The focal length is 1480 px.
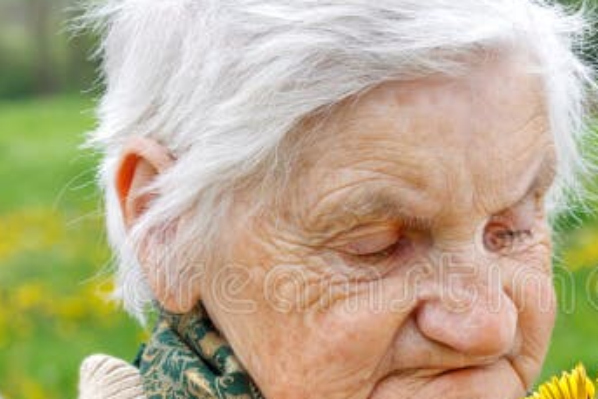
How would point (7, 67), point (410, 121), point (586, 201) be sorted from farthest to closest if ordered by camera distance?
point (7, 67) > point (586, 201) > point (410, 121)

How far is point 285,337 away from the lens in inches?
59.1

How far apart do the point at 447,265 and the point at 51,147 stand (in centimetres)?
1022

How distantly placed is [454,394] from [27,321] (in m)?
4.72

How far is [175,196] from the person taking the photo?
1.52 m

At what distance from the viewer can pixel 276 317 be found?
1.50 m

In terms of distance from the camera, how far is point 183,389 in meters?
1.59

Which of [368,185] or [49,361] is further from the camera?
[49,361]

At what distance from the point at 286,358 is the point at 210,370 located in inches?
5.1

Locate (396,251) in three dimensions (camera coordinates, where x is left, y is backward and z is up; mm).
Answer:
(-99, -1498, -53)

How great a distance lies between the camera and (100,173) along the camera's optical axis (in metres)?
1.71

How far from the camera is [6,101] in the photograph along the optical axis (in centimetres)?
1890

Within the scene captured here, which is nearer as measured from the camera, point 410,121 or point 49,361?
point 410,121

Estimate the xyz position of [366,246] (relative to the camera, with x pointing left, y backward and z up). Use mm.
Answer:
(-68, -1478, -47)

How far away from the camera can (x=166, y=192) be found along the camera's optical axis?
1.54 meters

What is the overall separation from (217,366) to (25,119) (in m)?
12.7

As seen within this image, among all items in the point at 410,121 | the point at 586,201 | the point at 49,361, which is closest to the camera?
the point at 410,121

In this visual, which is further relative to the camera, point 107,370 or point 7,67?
point 7,67

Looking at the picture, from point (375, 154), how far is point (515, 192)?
0.54 feet

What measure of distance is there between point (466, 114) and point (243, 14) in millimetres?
243

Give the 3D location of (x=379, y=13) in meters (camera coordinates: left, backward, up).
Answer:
(-0.08, -1.45, 0.18)

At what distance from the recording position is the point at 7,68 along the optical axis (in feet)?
62.6

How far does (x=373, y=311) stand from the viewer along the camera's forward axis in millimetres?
1477
